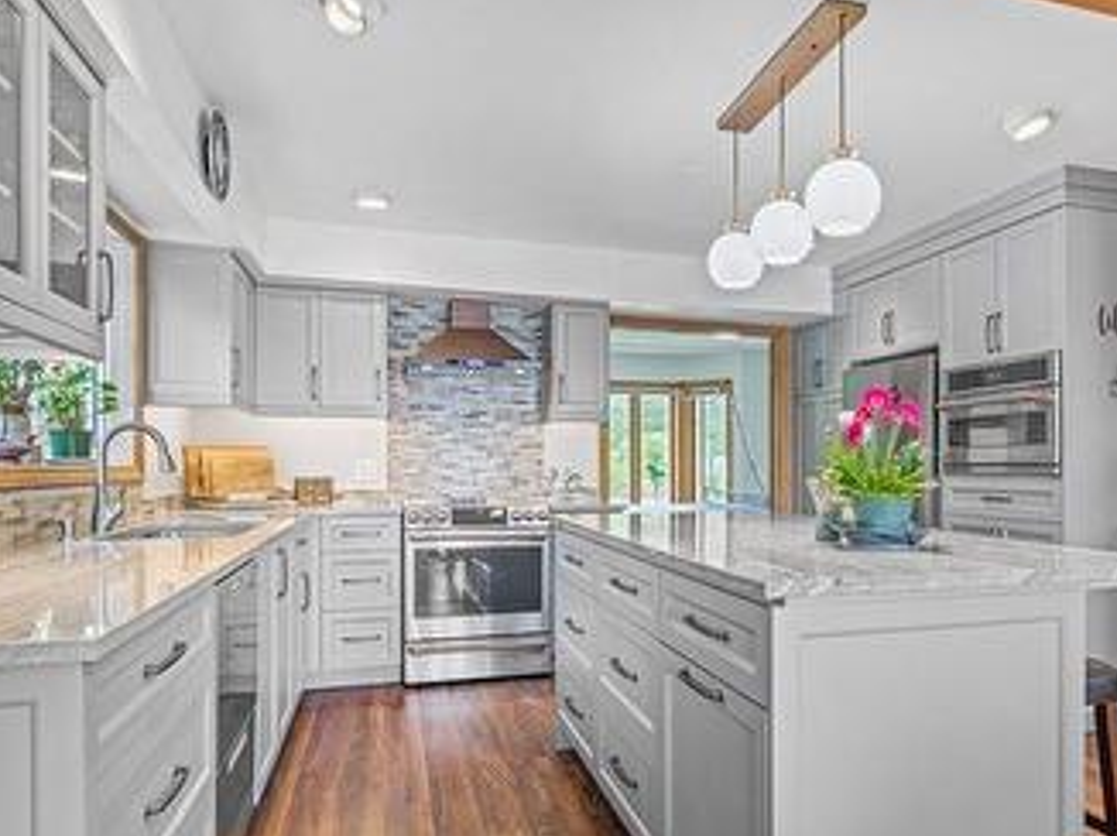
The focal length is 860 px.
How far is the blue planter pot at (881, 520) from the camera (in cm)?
207.8
